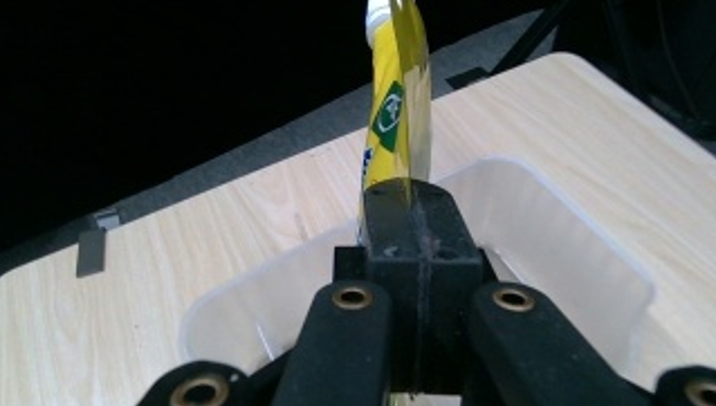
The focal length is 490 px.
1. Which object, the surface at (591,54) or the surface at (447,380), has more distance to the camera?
The surface at (591,54)
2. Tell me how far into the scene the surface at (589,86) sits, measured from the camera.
Around 49.2 centimetres
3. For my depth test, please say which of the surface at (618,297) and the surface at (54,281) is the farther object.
The surface at (54,281)
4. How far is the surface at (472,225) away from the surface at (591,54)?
Around 125.4 centimetres
